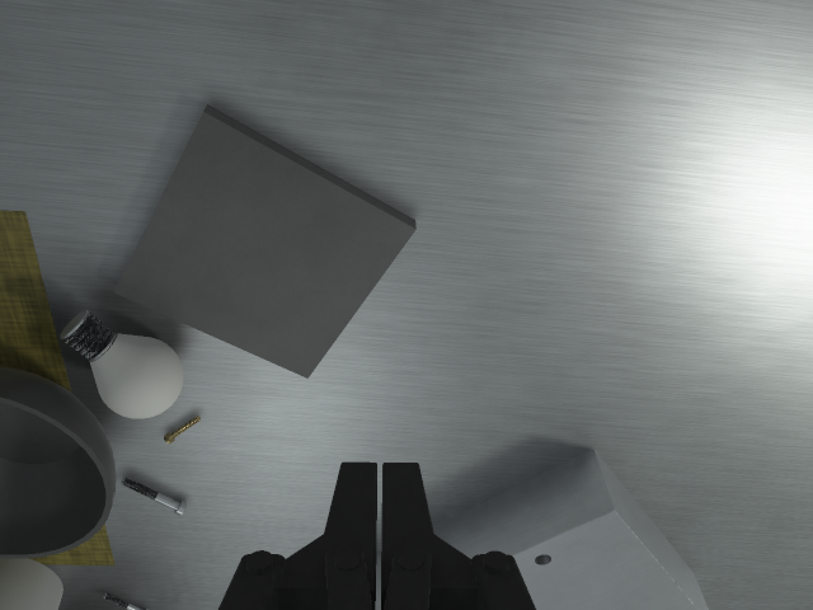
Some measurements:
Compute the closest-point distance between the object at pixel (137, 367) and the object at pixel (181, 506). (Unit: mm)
72
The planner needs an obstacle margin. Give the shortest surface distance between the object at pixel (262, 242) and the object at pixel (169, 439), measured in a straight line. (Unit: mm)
56
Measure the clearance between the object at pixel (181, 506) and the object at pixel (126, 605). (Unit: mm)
96
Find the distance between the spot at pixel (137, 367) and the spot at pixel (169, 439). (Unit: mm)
75
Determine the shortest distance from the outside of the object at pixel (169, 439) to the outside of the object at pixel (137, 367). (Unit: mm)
27
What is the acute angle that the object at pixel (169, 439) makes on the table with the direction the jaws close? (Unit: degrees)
40
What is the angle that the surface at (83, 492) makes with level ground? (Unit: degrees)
57
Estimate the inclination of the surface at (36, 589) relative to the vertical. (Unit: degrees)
3
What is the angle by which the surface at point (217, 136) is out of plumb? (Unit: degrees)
90
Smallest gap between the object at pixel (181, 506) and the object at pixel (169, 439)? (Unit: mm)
39
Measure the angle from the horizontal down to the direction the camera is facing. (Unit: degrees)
55
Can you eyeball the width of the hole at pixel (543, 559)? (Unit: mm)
9
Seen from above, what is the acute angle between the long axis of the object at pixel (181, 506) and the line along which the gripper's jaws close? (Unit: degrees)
40
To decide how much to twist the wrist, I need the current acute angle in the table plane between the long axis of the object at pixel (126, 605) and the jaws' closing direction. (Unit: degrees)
45
